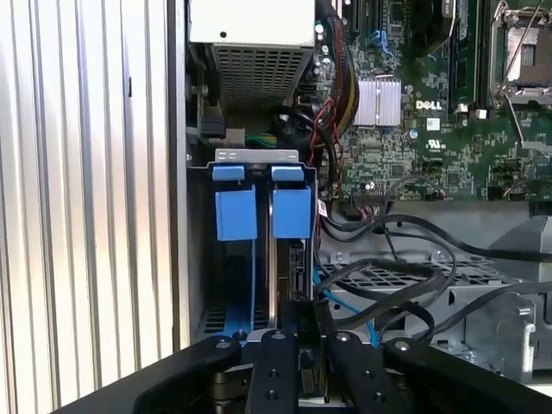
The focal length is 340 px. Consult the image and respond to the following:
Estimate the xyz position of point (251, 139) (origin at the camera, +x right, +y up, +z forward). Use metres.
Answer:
(-0.017, 0.051, 0.241)

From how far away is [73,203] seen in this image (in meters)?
0.319

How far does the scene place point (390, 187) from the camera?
32.8 cm

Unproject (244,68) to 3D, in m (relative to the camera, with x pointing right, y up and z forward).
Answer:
(-0.018, 0.084, 0.200)

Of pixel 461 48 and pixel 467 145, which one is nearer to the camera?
pixel 461 48

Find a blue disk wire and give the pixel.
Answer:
[372, 330]

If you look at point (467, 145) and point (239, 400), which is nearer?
point (239, 400)

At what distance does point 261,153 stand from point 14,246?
0.913 ft

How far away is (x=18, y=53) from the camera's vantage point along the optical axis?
1.005ft

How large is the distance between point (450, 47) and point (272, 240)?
0.274 metres

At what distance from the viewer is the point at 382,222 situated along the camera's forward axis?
1.045ft

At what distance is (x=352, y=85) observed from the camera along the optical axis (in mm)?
250

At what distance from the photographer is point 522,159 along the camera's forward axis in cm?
34.2

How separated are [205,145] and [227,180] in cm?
3.5

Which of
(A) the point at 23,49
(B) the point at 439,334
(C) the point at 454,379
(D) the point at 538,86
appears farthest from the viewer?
(D) the point at 538,86

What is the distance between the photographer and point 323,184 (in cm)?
27.4

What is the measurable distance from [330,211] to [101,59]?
25.9cm

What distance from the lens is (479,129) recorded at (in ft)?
1.098
